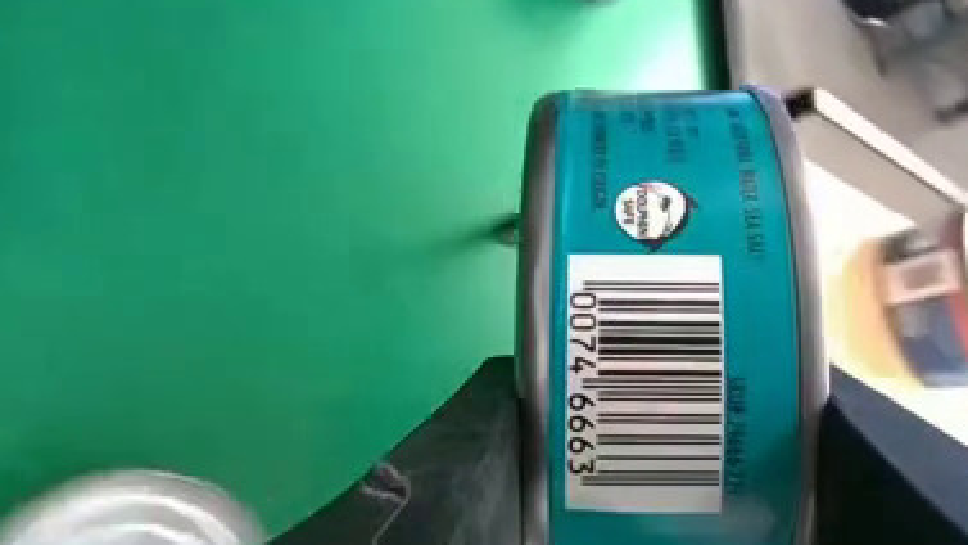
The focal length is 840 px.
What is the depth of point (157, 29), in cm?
31.9
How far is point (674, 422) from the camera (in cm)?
8.9
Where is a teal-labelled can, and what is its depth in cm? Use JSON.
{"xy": [666, 407], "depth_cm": 8.9}
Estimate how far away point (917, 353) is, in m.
0.369
